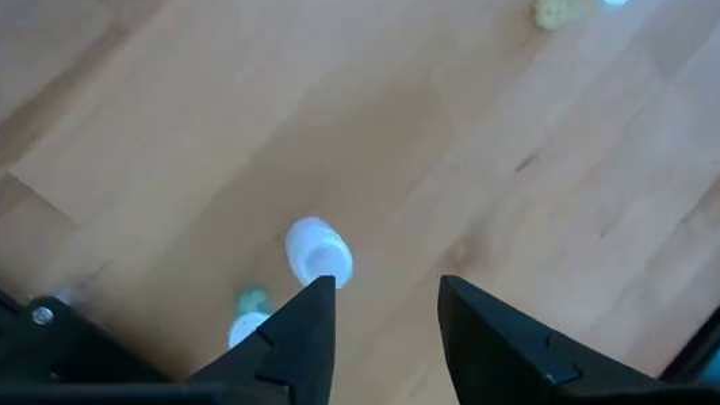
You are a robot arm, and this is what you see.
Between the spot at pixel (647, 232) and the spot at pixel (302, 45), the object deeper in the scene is the spot at pixel (647, 232).
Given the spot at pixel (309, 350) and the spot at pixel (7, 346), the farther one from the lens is the spot at pixel (7, 346).
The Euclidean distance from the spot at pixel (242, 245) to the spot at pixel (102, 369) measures 10.8 cm.
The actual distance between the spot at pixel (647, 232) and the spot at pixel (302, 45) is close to 30.8 cm.
